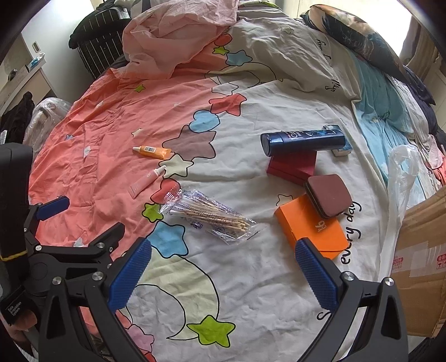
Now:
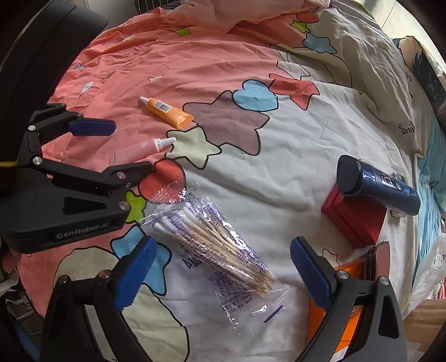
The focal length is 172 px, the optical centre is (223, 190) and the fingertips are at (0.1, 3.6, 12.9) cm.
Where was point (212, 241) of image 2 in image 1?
[203, 209]
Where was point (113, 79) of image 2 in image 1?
[106, 141]
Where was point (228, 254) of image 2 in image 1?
[214, 212]
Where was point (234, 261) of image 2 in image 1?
[219, 215]
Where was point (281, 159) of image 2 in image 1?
[230, 153]
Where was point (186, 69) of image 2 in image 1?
[155, 120]
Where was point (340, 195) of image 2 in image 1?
[271, 158]
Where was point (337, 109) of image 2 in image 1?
[263, 104]
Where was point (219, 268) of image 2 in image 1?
[213, 222]
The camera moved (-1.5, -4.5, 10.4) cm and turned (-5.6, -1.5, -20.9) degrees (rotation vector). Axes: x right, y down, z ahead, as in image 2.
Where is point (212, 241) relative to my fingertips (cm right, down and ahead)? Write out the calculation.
Match in image 1: (203, 209)
Lens distortion: small
Without the rotation = (203, 209) rotated by (5.6, 1.5, 20.9) degrees = (205, 185)
Disparity in y = 185 - 241 = -56 px
Pixels from centre = 185 - 190 = -5 px
Depth = (focal length · move down - pixels from centre · move ahead) / disparity = (172 · (-4.5) - (-5) · 10.4) / (-56) = (-774 - (-52)) / (-56) = -722 / (-56) = 12.9 cm
Right of the camera ≈ -0.9 cm
Down from the camera ≈ 4.0 cm
Offset = (right, down, depth) - fingertips = (-0.9, 4.0, 12.9) - (0.1, 3.6, 12.9) = (-1.0, 0.4, 0.0) cm
If I closed now, would that point be between the fingertips? yes
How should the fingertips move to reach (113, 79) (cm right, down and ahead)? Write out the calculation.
Match in image 1: (106, 141)
Lens distortion: too large to triangulate
Depth ≈ 17.8 cm
Right of the camera ≈ -16.5 cm
Down from the camera ≈ -16.7 cm
Offset = (right, down, depth) - fingertips = (-16.5, -16.7, 17.8) - (0.1, 3.6, 12.9) = (-16.6, -20.3, 4.9) cm
If I closed now, would that point be between the fingertips? no
